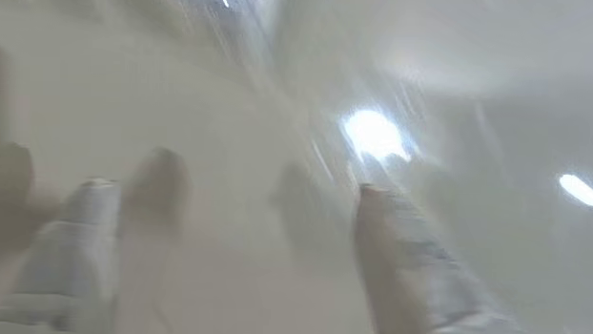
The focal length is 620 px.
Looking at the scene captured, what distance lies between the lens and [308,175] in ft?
1.51

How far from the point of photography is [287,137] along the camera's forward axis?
1.493ft

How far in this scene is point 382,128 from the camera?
470mm

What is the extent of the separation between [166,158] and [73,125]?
6.9 centimetres

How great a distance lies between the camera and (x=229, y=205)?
1.474 ft

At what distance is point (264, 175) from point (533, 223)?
207 mm

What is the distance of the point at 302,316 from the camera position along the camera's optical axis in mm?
471

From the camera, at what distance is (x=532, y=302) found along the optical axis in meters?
0.51

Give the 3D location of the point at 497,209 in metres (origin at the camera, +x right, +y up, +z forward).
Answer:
(0.145, -0.033, 0.494)

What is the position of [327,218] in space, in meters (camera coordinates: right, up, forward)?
(0.021, -0.038, 0.468)

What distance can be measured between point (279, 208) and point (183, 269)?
0.08 meters

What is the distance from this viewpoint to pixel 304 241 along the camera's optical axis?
46.6 centimetres

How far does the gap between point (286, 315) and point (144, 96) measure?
0.631ft

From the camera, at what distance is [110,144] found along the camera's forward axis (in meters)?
0.43

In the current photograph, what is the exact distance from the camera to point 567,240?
50.7cm

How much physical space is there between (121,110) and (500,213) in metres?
0.29

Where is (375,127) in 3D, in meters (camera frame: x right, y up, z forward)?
(0.053, 0.027, 0.469)

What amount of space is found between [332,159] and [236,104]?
0.264 feet
